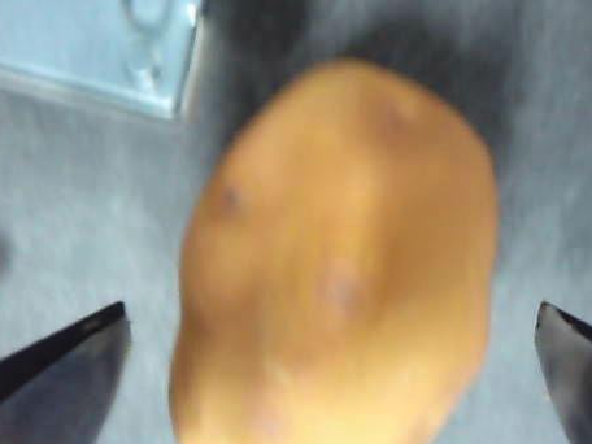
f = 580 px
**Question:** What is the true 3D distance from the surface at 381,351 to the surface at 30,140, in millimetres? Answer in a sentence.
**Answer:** From the surface at 381,351 to the surface at 30,140 it is 113 mm.

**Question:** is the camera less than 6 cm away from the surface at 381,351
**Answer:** No.

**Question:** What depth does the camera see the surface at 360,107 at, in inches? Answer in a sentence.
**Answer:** The surface at 360,107 lies at roughly 4.3 in from the camera.

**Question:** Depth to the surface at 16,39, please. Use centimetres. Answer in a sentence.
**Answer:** From the lens, the surface at 16,39 is about 11.4 cm away.

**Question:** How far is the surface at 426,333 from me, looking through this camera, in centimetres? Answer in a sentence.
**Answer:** From the lens, the surface at 426,333 is about 10.1 cm away.

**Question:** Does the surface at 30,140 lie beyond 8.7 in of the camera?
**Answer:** No.

